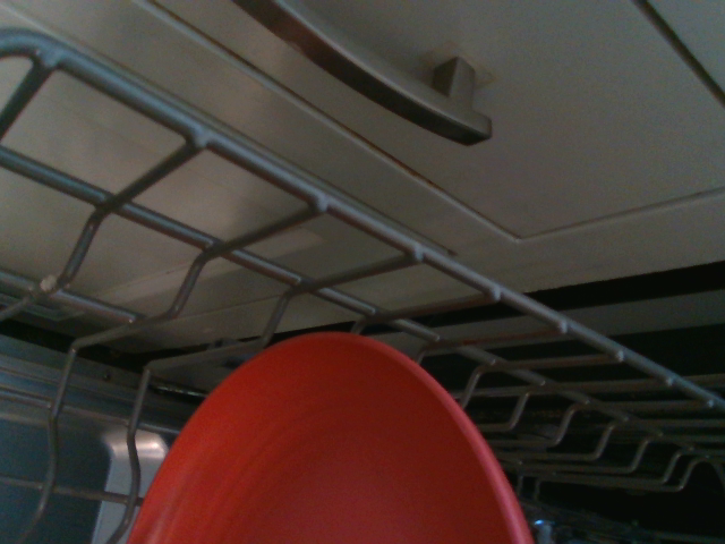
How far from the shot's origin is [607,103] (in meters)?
0.24

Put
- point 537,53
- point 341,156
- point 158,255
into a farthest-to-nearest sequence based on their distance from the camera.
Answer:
1. point 158,255
2. point 341,156
3. point 537,53

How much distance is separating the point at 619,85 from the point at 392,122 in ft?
0.28

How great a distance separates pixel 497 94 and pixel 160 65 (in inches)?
5.13

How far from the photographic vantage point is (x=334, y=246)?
1.283ft

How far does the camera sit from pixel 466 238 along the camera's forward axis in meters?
0.36

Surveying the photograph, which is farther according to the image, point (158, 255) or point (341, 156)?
point (158, 255)

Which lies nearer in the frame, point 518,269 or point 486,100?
point 486,100

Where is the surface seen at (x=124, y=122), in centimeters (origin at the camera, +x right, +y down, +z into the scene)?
(-10.7, -6.3, 30.8)

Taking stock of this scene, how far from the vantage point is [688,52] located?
0.21 metres

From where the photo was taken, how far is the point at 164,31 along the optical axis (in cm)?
25.1

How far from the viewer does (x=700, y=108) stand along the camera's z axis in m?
0.23

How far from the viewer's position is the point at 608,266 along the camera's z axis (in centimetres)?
36.1

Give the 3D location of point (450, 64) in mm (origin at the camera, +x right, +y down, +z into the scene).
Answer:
(30, -69, 237)

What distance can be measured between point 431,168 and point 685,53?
11.6 centimetres

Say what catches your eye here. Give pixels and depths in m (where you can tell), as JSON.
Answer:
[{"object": "metal handle", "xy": [374, 71], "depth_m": 0.209}, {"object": "red dome", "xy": [334, 453]}]

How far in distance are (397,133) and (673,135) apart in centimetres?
10.4

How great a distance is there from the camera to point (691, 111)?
0.779 ft
